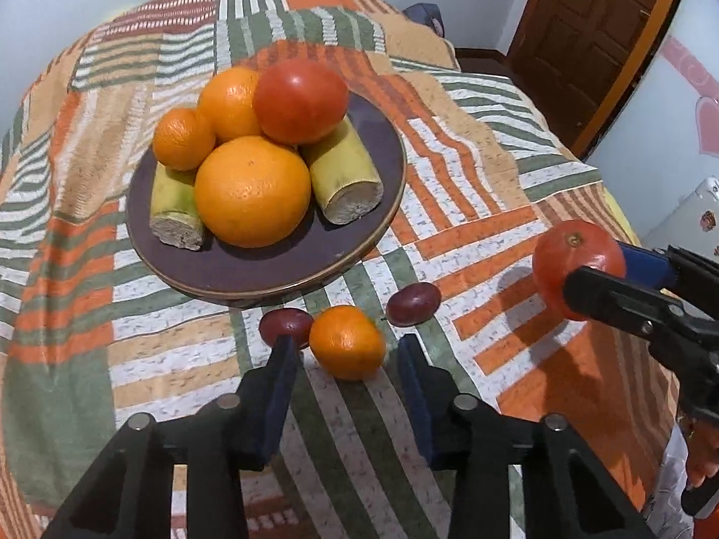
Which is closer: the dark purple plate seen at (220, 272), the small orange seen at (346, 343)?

small orange

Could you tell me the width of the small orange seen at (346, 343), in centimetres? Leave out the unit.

3.4

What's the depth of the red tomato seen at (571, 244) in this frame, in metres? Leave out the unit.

0.105

